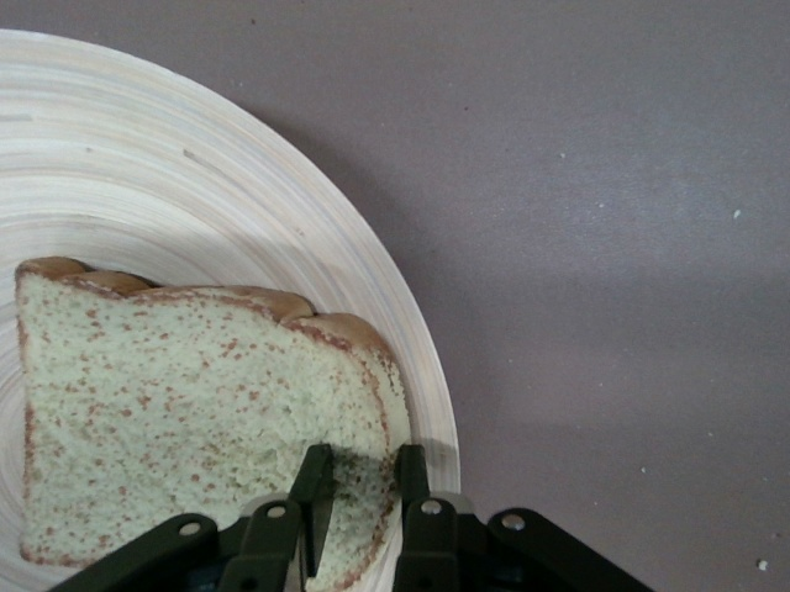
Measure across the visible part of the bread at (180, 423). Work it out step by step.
Physical size ≈ 13.5 cm
Edge pixels: (26, 408), (400, 445)
Apparent size = √((400 − 26)² + (445 − 408)²) = 376 px
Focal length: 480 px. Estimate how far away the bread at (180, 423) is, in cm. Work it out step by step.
Depth = focal length × physical size / apparent size = 480 × 13.5 / 376 = 17.2 cm
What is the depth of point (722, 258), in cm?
19.2
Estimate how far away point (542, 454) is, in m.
0.20
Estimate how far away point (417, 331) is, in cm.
15.8
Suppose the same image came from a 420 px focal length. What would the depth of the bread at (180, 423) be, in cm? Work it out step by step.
Depth = focal length × physical size / apparent size = 420 × 13.5 / 376 = 15.1 cm
